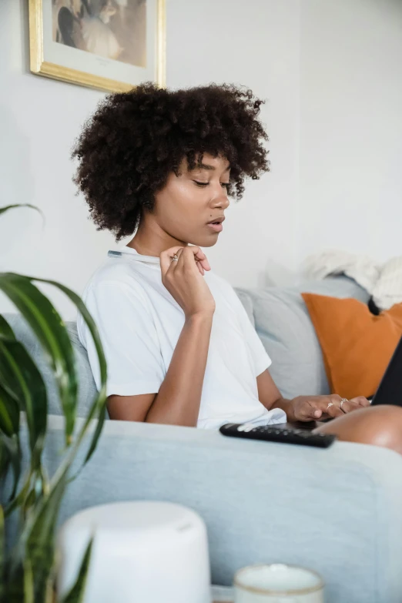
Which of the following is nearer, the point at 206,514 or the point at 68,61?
the point at 206,514

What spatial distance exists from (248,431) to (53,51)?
50.9 inches

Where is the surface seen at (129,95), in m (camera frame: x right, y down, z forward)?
(-0.17, -0.48, 1.62)

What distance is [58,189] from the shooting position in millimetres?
1894

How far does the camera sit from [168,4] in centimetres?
229

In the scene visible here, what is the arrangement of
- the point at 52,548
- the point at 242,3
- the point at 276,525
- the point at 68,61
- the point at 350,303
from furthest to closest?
the point at 242,3, the point at 350,303, the point at 68,61, the point at 276,525, the point at 52,548

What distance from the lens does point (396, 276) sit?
2.45 m

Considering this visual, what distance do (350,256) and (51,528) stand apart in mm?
2135

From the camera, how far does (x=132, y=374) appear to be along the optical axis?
1.26 m

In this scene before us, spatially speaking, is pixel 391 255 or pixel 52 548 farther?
pixel 391 255

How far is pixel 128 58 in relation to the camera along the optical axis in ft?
6.86

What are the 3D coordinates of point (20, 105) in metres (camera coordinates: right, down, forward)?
(-0.46, -0.50, 1.76)

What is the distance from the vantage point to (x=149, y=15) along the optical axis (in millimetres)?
2164

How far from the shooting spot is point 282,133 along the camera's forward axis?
2.96 meters

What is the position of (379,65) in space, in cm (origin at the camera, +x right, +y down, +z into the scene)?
(77, -101, 299)

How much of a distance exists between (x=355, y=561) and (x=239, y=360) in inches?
27.5

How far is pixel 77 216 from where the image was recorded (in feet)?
6.43

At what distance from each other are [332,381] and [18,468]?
140 centimetres

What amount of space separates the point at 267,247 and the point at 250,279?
18 centimetres

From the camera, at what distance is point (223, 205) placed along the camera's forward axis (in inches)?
60.4

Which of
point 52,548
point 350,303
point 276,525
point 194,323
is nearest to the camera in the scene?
point 52,548

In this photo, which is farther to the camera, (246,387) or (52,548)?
(246,387)

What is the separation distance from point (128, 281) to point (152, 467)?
512 millimetres
